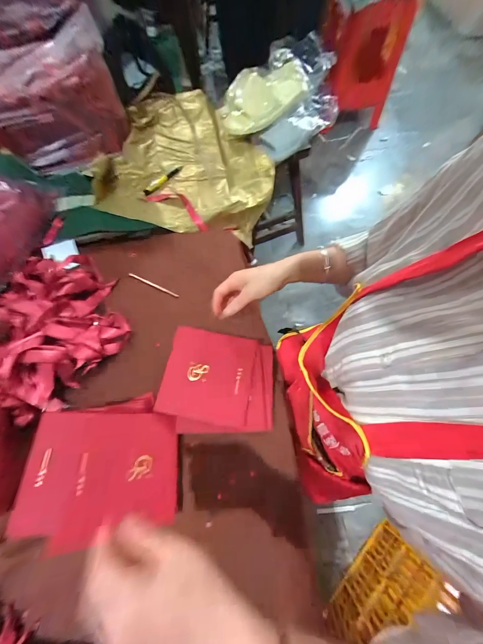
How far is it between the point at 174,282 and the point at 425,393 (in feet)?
2.319

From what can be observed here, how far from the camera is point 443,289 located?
18.1cm

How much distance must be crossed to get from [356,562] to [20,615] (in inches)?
31.95

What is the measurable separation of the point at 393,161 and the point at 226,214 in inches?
67.56

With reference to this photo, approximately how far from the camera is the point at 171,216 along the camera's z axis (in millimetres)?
548

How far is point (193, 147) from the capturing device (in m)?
0.624

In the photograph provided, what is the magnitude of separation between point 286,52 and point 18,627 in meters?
1.292

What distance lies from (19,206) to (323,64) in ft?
2.809

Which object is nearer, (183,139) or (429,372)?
(429,372)

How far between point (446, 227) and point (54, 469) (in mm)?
522

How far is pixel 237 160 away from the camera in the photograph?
0.649 meters

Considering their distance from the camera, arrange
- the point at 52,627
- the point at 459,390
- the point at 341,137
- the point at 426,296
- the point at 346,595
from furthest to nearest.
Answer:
1. the point at 341,137
2. the point at 346,595
3. the point at 52,627
4. the point at 426,296
5. the point at 459,390

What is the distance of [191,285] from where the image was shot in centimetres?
78.1

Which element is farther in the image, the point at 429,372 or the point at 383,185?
the point at 383,185

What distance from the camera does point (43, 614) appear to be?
29.6 centimetres

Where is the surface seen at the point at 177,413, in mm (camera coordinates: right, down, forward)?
(-101, 145, 367)

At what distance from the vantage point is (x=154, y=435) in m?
0.349

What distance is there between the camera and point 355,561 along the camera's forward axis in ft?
2.265

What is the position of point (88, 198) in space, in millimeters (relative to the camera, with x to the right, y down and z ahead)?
(-372, -299, 562)

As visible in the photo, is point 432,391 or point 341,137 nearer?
point 432,391

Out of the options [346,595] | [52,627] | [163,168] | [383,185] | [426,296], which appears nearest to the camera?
[426,296]

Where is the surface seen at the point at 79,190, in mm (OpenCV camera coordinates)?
(-441, -360, 631)

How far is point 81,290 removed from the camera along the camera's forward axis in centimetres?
44.8
